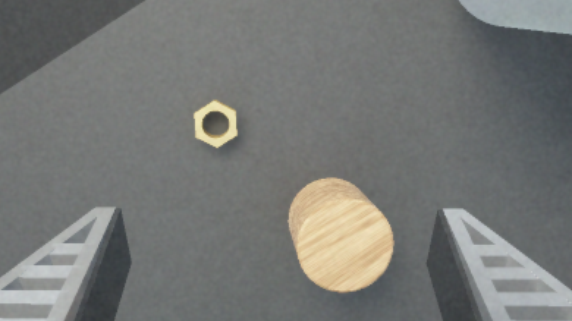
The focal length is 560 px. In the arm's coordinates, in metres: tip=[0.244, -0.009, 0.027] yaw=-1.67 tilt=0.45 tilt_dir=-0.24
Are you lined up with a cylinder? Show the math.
Cylinder: at (339, 235)
Spot straight below the gripper: (259, 150)
Error right in the picture ≈ 0.027 m
Error up in the picture ≈ -0.024 m
Picture right, in the arm's axes = (cos(yaw), sin(yaw)) = (cos(-1.67), sin(-1.67)) = (-0.099, -0.995)
Picture up, in the arm's axes = (-sin(yaw), cos(yaw)) = (0.995, -0.099)
Move = error right * picture right + error up * picture up = 0.027 * (-0.099, -0.995) + (-0.024) * (0.995, -0.099) = (-0.027, -0.024) m
Goal = tip + move = (0.244, -0.009) + (-0.027, -0.024) = (0.217, -0.033) m
Distance to move = sqrt((-0.027)^2 + (-0.024)^2) = 0.036 m
Lined up (within 0.02 m)? 0.036 >= 0.02, so no
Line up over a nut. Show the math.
Nut: at (216, 138)
Spot straight below the gripper: (259, 150)
Error right in the picture ≈ -0.018 m
Error up in the picture ≈ 0.006 m
Picture right, in the arm's axes = (cos(yaw), sin(yaw)) = (cos(-1.67), sin(-1.67)) = (-0.099, -0.995)
Picture up, in the arm's axes = (-sin(yaw), cos(yaw)) = (0.995, -0.099)
Move = error right * picture right + error up * picture up = -0.018 * (-0.099, -0.995) + 0.006 * (0.995, -0.099) = (0.008, 0.017) m
Goal = tip + move = (0.244, -0.009) + (0.008, 0.017) = (0.252, 0.008) m
Distance to move = sqrt(0.008^2 + 0.017^2) = 0.019 m
Lined up to begin with (within 0.02 m)? 0.019 < 0.02, so yes
